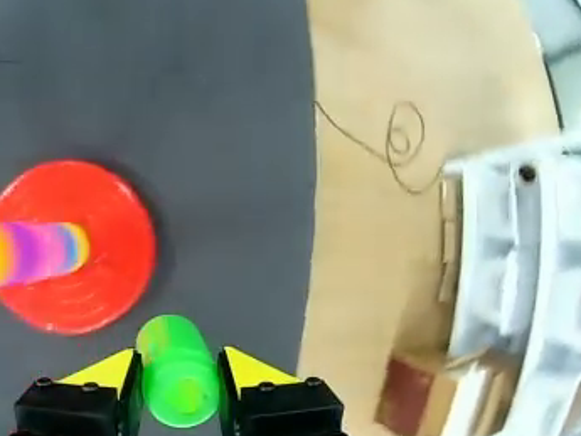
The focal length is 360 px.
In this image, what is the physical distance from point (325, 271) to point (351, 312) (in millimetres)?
202

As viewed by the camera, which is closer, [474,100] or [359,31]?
[359,31]

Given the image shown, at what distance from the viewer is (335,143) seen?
130.7cm

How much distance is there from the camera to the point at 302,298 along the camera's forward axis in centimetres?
39.9

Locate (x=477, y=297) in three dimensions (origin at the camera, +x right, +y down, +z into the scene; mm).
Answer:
(867, 335, 1426)

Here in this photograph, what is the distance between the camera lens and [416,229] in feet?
4.781

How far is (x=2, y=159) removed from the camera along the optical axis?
0.276 metres

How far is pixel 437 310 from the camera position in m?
1.510

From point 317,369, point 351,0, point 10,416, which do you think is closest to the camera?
point 10,416

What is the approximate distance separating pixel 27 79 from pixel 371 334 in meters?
1.386

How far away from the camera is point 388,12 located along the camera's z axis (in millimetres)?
1470

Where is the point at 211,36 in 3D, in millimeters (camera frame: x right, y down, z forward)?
(-80, -211, 368)

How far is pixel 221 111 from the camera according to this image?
369 millimetres

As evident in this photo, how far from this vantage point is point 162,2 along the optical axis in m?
0.347

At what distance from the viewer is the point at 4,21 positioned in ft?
0.886

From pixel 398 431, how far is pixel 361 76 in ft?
4.756

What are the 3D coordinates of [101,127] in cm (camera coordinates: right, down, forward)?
(-18.8, -9.6, 32.0)

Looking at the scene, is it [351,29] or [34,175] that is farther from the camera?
[351,29]

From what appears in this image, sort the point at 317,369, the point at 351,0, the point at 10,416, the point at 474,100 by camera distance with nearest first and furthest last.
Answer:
1. the point at 10,416
2. the point at 317,369
3. the point at 351,0
4. the point at 474,100

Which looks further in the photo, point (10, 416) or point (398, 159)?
point (398, 159)

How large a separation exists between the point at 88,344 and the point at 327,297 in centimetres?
104.5

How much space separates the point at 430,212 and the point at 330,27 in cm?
87.2

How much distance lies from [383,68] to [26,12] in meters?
1.403
